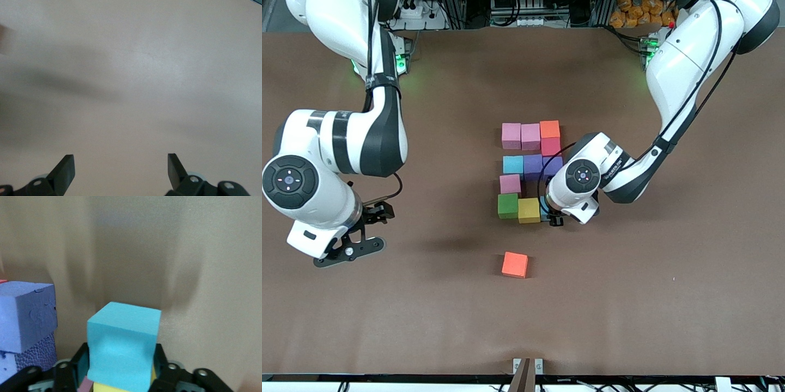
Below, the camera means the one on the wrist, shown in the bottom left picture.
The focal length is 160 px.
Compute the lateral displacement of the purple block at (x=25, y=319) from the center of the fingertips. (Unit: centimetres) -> 9.5 centimetres to the left
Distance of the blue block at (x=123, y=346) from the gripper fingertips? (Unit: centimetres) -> 4.0 centimetres
